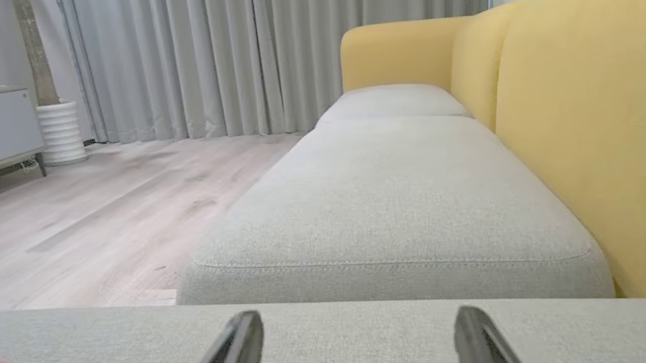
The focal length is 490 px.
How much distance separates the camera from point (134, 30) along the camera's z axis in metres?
3.730

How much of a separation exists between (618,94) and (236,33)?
326.6 centimetres

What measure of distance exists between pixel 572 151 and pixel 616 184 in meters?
0.189

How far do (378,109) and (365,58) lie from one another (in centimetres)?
117.9

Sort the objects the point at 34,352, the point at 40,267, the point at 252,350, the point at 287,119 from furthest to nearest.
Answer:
the point at 287,119 > the point at 40,267 > the point at 34,352 > the point at 252,350

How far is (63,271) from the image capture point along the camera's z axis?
149.5cm

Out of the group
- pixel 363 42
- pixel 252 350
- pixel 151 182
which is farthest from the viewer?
pixel 363 42

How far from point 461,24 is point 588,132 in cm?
204.5

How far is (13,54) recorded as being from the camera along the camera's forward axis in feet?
10.454

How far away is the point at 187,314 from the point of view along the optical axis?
40.8cm

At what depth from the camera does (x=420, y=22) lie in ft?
9.135

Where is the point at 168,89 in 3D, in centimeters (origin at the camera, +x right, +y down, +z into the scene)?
(-111.0, -64.5, 379.2)

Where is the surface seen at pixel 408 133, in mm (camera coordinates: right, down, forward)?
(204, -111, 1196)

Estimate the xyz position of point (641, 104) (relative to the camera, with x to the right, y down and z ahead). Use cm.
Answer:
(38.4, -9.4, 59.0)

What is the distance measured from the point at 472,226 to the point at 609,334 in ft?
0.973

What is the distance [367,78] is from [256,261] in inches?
95.48

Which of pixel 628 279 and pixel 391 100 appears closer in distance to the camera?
pixel 628 279

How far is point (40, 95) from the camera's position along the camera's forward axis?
10.385 feet

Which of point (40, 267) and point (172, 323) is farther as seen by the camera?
point (40, 267)

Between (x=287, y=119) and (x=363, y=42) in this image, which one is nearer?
(x=363, y=42)

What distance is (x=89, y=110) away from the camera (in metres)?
3.895

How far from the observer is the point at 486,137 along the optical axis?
1.148 metres

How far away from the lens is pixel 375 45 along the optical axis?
2.850 metres
